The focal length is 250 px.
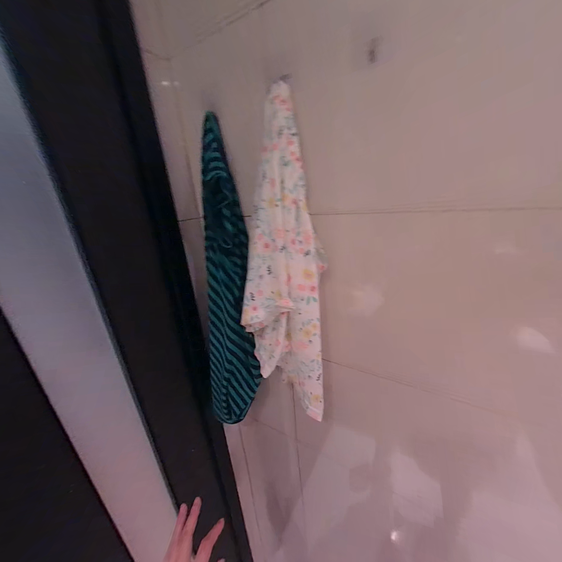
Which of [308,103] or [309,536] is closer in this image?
[308,103]

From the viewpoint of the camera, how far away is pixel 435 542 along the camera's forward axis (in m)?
1.061

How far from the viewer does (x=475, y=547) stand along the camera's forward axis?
986 millimetres

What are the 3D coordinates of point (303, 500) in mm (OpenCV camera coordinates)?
(117, 1141, 1276)

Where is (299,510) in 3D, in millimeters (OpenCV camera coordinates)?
(92, 1171, 1252)

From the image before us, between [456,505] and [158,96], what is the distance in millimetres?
1765

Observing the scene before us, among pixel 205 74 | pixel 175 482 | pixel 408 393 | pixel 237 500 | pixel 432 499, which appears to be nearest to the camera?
pixel 205 74

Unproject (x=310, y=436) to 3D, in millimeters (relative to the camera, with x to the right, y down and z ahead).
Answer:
(168, 892, 1402)

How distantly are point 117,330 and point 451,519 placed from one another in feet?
4.999

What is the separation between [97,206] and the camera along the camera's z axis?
0.428 meters

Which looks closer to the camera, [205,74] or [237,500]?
[205,74]

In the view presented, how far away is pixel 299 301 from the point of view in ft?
1.361

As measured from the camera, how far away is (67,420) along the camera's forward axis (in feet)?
1.330

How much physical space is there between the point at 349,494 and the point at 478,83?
171.8 centimetres

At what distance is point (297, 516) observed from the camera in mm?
1235

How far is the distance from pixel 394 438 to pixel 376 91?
1.624 meters

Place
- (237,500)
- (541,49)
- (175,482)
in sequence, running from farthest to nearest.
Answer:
(237,500)
(175,482)
(541,49)

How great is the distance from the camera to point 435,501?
43.68 inches

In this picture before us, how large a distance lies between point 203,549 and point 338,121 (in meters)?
0.691

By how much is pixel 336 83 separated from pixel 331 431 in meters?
1.639

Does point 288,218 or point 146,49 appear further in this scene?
point 146,49

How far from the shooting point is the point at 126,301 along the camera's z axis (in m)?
0.463

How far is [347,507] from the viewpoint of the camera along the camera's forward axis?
127.3cm
